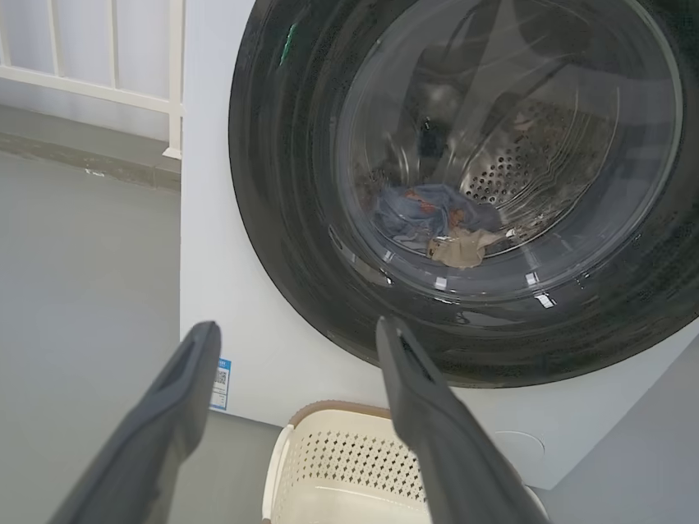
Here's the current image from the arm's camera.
> What's the camera depth reading for the spot at pixel [255, 443]? Answer in a sentence.
The distance from the camera to the spot at pixel [255, 443] is 0.569 metres.
> Along the viewing direction, how far away is the washing machine door at pixel [296, 179]? Answer in a sentence.
Along the camera's viewing axis, the washing machine door at pixel [296, 179] is 0.366 metres out.
> What's the z-distance of the spot at pixel [575, 337] from the camera? Answer in a sentence.
The spot at pixel [575, 337] lies at roughly 0.404 metres from the camera.
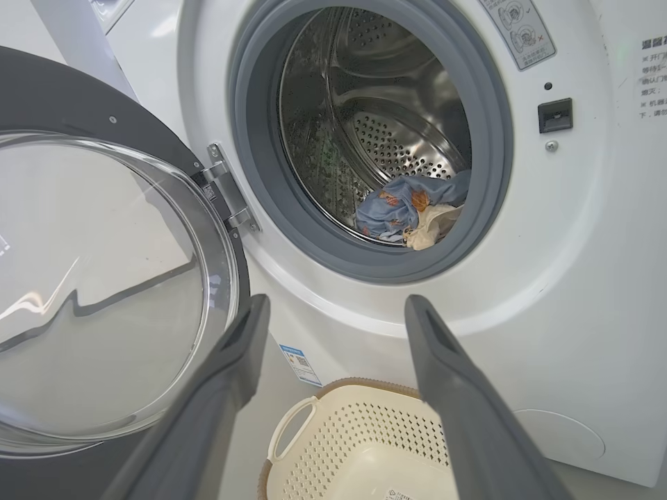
> What's the camera depth reading for the steel drum at pixel [382, 104]? Answer in a sentence.
The distance from the camera to the steel drum at pixel [382, 104] is 0.613 metres.
> Along the viewing direction, how far away is the spot at pixel [599, 210]? Answer in a sentence.
Along the camera's viewing axis, the spot at pixel [599, 210] is 0.243 metres out.
> What's the z-distance of the spot at pixel [283, 59] from the camera? Answer in a sentence.
The spot at pixel [283, 59] lies at roughly 0.384 metres from the camera.
